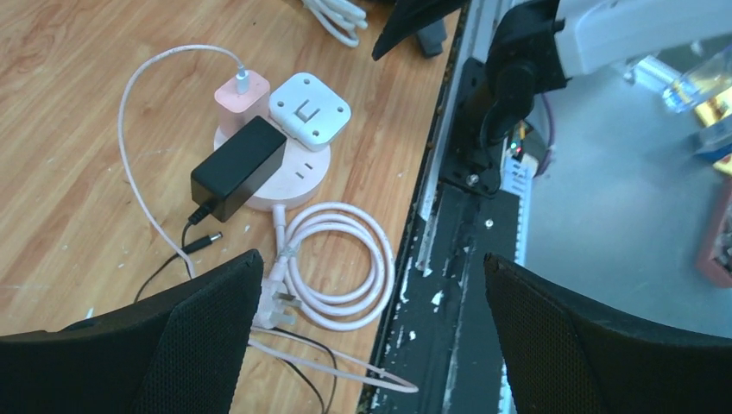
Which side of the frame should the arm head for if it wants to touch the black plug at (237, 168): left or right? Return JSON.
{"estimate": "left"}
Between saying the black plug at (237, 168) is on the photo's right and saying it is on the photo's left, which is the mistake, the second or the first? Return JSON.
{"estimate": "the first"}
